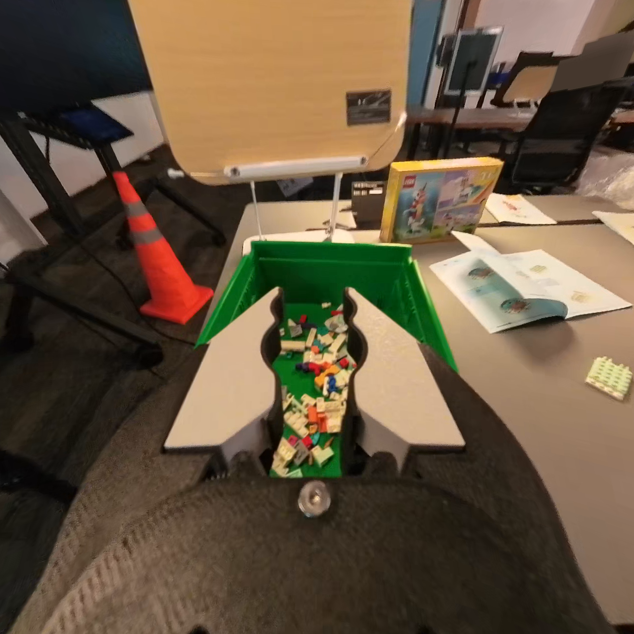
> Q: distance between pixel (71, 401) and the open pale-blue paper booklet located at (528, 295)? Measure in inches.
60.9
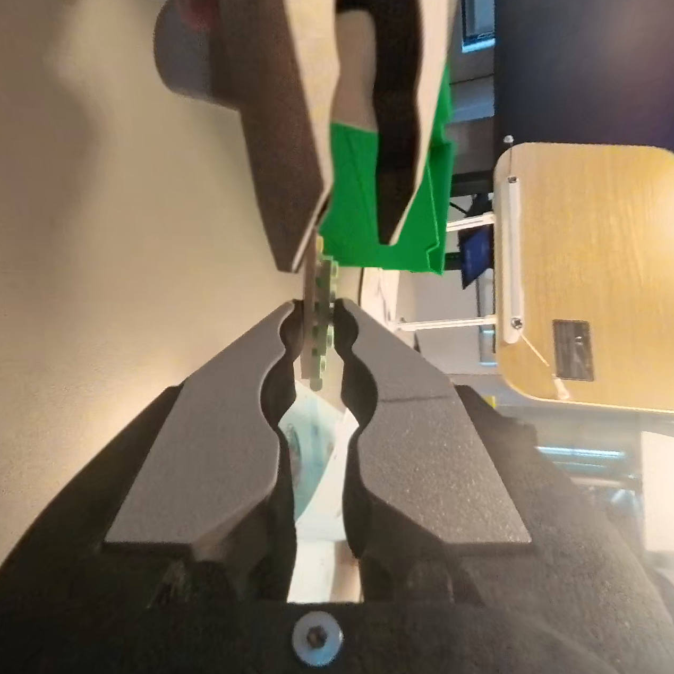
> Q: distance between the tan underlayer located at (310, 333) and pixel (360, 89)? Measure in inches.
3.4
